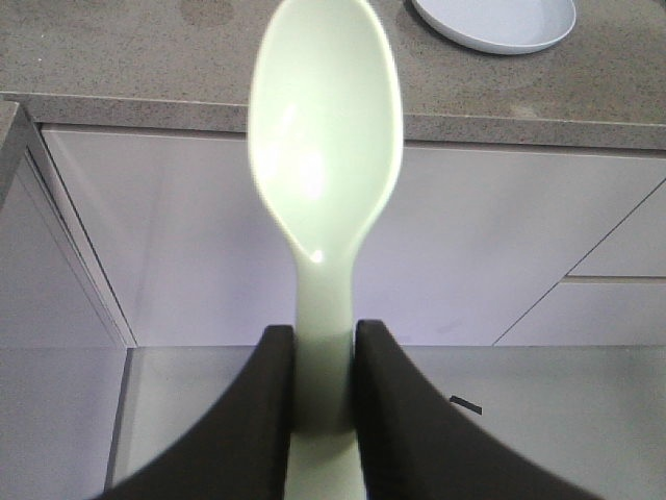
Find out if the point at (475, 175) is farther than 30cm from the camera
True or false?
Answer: True
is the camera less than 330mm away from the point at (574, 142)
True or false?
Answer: False
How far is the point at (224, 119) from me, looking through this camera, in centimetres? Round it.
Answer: 56
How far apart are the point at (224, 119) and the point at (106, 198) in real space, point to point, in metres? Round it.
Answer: 0.23
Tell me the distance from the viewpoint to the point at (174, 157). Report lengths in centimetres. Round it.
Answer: 62
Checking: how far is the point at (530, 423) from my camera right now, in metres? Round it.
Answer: 1.26
